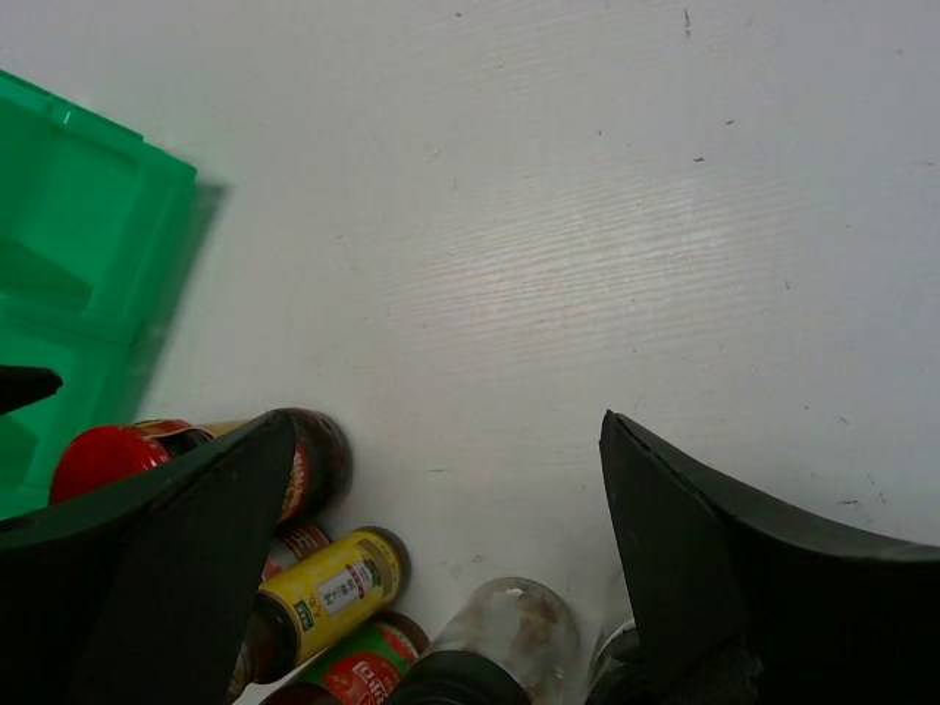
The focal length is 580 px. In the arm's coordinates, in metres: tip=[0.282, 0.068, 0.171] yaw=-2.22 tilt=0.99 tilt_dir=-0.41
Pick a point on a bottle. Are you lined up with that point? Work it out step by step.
Bottle: pixel (507, 649)
Going straight down, the gripper lands at: (561, 410)
Gap right in the image ≈ -0.008 m
Gap up in the image ≈ -0.094 m
Image right, in the arm's axes = (cos(yaw), sin(yaw)) = (cos(-2.22), sin(-2.22)) = (-0.605, -0.797)
Image up, in the arm's axes = (-sin(yaw), cos(yaw)) = (0.797, -0.605)
Move = gap right × image right + gap up × image up = -0.008 × (-0.605, -0.797) + (-0.094) × (0.797, -0.605) = (-0.070, 0.063) m
Goal = tip + move = (0.282, 0.068) + (-0.070, 0.063) = (0.212, 0.131) m
Length of the move = √((-0.070)² + 0.063²) = 0.094 m
Lined up (within 0.02 m)? 0.094 ≥ 0.02, so no
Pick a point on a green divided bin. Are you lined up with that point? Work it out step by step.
Green divided bin: pixel (96, 201)
Going straight down, the gripper lands at: (561, 410)
Gap right in the image ≈ -0.331 m
Gap up in the image ≈ 0.142 m
Image right, in the arm's axes = (cos(yaw), sin(yaw)) = (cos(-2.22), sin(-2.22)) = (-0.605, -0.797)
Image up, in the arm's axes = (-sin(yaw), cos(yaw)) = (0.797, -0.605)
Move = gap right × image right + gap up × image up = -0.331 × (-0.605, -0.797) + 0.142 × (0.797, -0.605) = (0.313, 0.178) m
Goal = tip + move = (0.282, 0.068) + (0.313, 0.178) = (0.595, 0.246) m
Length of the move = √(0.313² + 0.178²) = 0.360 m
Lined up (within 0.02 m)? 0.360 ≥ 0.02, so no
